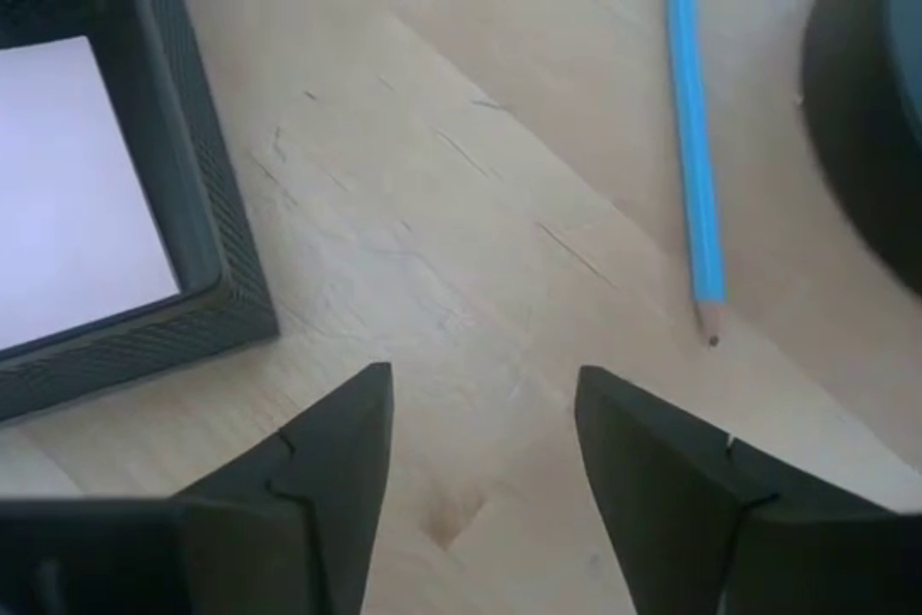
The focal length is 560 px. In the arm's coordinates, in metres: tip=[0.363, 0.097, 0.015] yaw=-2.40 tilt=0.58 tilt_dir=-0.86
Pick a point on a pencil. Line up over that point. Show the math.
Pencil: pixel (690, 154)
Spot straight below the gripper: (480, 409)
Offset right in the picture ≈ 0.061 m
Offset up in the picture ≈ 0.072 m
Picture right, in the arm's axes = (cos(yaw), sin(yaw)) = (cos(-2.40), sin(-2.40)) = (-0.737, -0.675)
Picture up, in the arm's axes = (-sin(yaw), cos(yaw)) = (0.675, -0.737)
Move = offset right * picture right + offset up * picture up = 0.061 * (-0.737, -0.675) + 0.072 * (0.675, -0.737) = (0.004, -0.094) m
New position = tip + move = (0.363, 0.097) + (0.004, -0.094) = (0.367, 0.003) m
Distance to move = sqrt(0.004^2 + (-0.094)^2) = 0.094 m
Lined up to begin with (within 0.02 m)? 0.094 >= 0.02, so no
